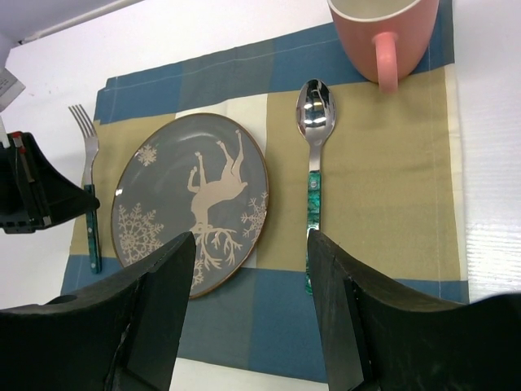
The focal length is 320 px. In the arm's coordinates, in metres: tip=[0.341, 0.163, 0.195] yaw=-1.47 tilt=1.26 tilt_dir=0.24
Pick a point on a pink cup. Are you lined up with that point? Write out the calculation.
Pink cup: pixel (384, 34)
Spot straight below the gripper: (334, 276)
Error right in the picture ≈ 0.076 m
Error up in the picture ≈ 0.160 m
Picture right, in the arm's axes = (cos(yaw), sin(yaw)) = (cos(-1.47), sin(-1.47)) = (0.101, -0.995)
Picture up, in the arm's axes = (-sin(yaw), cos(yaw)) = (0.995, 0.101)
Move = error right × picture right + error up × picture up = 0.076 × (0.101, -0.995) + 0.160 × (0.995, 0.101) = (0.167, -0.059) m
Target = tip + move = (0.341, 0.163) + (0.167, -0.059) = (0.508, 0.104) m
Length of the move = √(0.167² + (-0.059)²) = 0.177 m
Lined up (within 0.02 m)? 0.177 ≥ 0.02, so no
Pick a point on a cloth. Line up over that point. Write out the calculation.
Cloth: pixel (393, 193)
Spot straight below the gripper: (334, 276)
Error right in the picture ≈ 0.061 m
Error up in the picture ≈ 0.067 m
Picture right, in the arm's axes = (cos(yaw), sin(yaw)) = (cos(-1.47), sin(-1.47)) = (0.101, -0.995)
Picture up, in the arm's axes = (-sin(yaw), cos(yaw)) = (0.995, 0.101)
Move = error right × picture right + error up × picture up = 0.061 × (0.101, -0.995) + 0.067 × (0.995, 0.101) = (0.073, -0.054) m
Target = tip + move = (0.341, 0.163) + (0.073, -0.054) = (0.414, 0.109) m
Length of the move = √(0.073² + (-0.054)²) = 0.091 m
Lined up already (within 0.02 m)? 0.091 ≥ 0.02, so no
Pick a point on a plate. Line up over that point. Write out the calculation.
Plate: pixel (196, 178)
Spot straight below the gripper: (334, 276)
Error right in the picture ≈ -0.148 m
Error up in the picture ≈ 0.119 m
Picture right, in the arm's axes = (cos(yaw), sin(yaw)) = (cos(-1.47), sin(-1.47)) = (0.101, -0.995)
Picture up, in the arm's axes = (-sin(yaw), cos(yaw)) = (0.995, 0.101)
Move = error right × picture right + error up × picture up = -0.148 × (0.101, -0.995) + 0.119 × (0.995, 0.101) = (0.103, 0.159) m
Target = tip + move = (0.341, 0.163) + (0.103, 0.159) = (0.444, 0.322) m
Length of the move = √(0.103² + 0.159²) = 0.189 m
Lined up already (within 0.02 m)? 0.189 ≥ 0.02, so no
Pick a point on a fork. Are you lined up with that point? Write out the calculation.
Fork: pixel (91, 140)
Spot straight below the gripper: (334, 276)
Error right in the picture ≈ -0.347 m
Error up in the picture ≈ 0.221 m
Picture right, in the arm's axes = (cos(yaw), sin(yaw)) = (cos(-1.47), sin(-1.47)) = (0.101, -0.995)
Picture up, in the arm's axes = (-sin(yaw), cos(yaw)) = (0.995, 0.101)
Move = error right × picture right + error up × picture up = -0.347 × (0.101, -0.995) + 0.221 × (0.995, 0.101) = (0.185, 0.368) m
Target = tip + move = (0.341, 0.163) + (0.185, 0.368) = (0.526, 0.531) m
Length of the move = √(0.185² + 0.368²) = 0.412 m
Lined up (within 0.02 m)? 0.412 ≥ 0.02, so no
